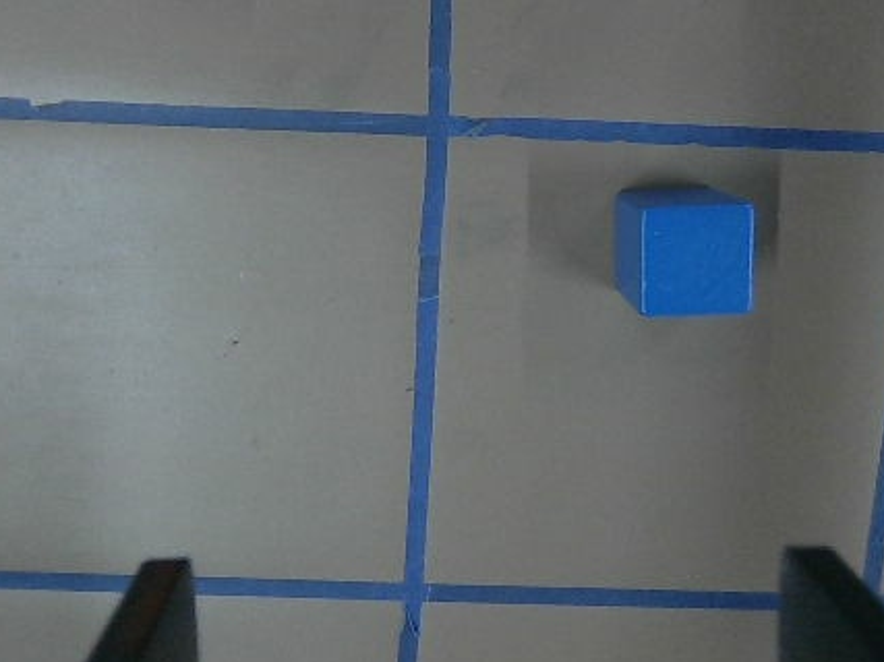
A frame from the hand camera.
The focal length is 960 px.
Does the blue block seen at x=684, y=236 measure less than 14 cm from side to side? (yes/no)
yes
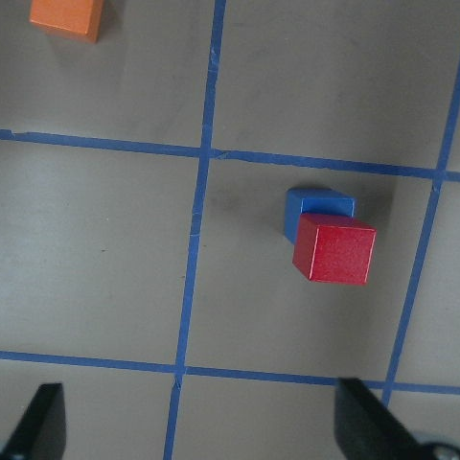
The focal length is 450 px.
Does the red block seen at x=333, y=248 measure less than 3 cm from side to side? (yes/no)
no
